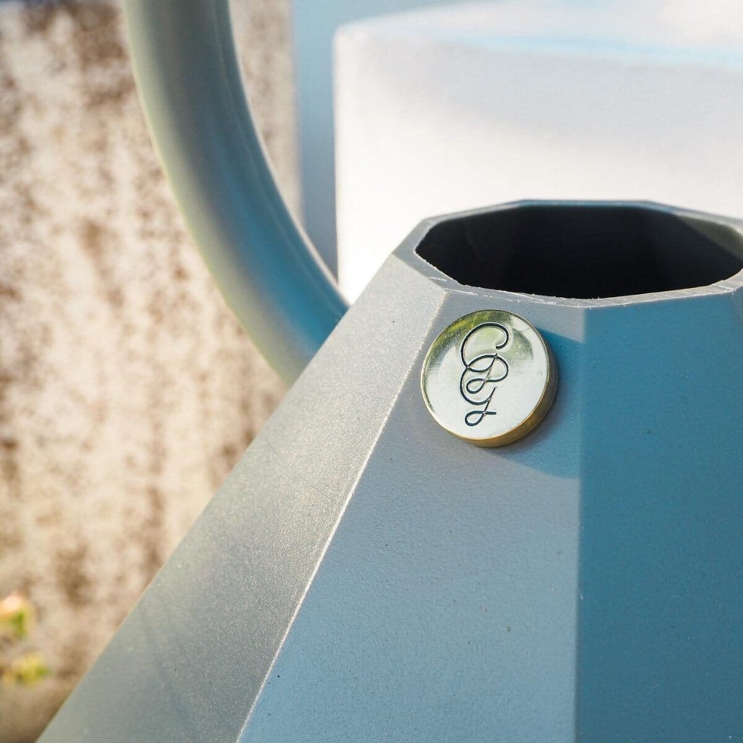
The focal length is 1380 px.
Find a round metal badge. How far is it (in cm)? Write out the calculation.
Pixel: (489, 378)
Opposite edges: (446, 428), (532, 326)
Size in the image = √((532 - 446)² + (428 - 326)²) = 133 px
Real size ≈ 2.3 cm
Distance = focal length · real size / size in the image = 1380 · 2.3 / 133 = 23.9 cm
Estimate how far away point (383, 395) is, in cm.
25.1
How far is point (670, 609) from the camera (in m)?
0.226
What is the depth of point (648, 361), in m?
0.236
